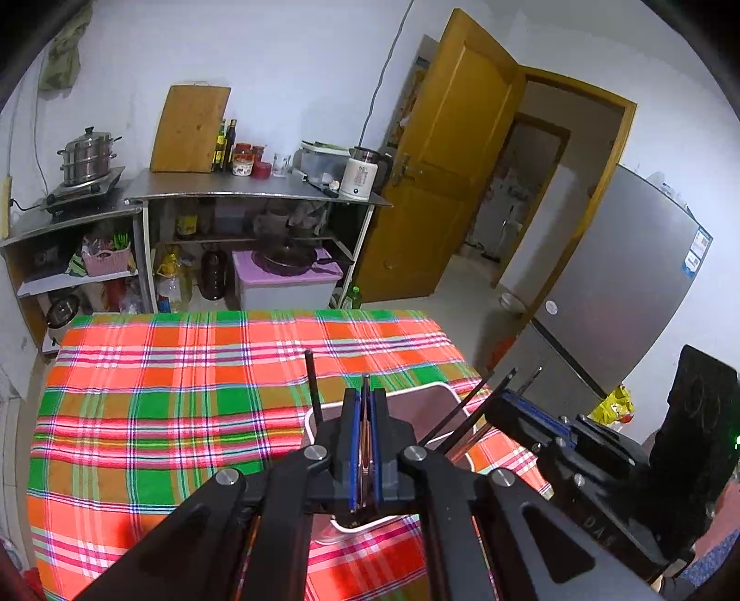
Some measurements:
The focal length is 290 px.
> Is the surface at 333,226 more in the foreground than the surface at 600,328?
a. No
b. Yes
a
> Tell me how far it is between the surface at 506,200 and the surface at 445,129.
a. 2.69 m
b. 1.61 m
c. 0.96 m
a
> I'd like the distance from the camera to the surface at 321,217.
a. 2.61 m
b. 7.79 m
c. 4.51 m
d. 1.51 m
d
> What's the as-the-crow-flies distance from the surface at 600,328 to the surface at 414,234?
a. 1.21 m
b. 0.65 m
a
